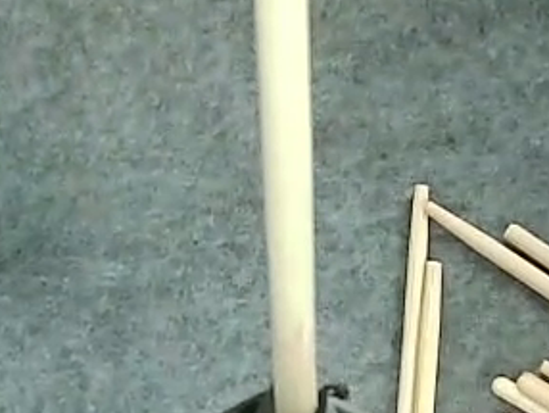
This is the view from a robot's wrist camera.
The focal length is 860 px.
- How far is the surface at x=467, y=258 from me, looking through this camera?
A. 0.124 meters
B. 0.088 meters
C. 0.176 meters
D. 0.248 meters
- D.
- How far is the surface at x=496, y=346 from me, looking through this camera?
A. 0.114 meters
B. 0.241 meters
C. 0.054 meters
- B.
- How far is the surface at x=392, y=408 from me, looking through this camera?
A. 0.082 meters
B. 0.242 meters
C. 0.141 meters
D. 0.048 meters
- B.
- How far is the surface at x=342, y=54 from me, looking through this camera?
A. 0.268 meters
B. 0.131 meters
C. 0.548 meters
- A.
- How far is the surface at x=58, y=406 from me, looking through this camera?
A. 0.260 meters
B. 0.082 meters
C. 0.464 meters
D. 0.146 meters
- A.
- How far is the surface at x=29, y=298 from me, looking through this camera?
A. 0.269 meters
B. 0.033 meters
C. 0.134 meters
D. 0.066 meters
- A.
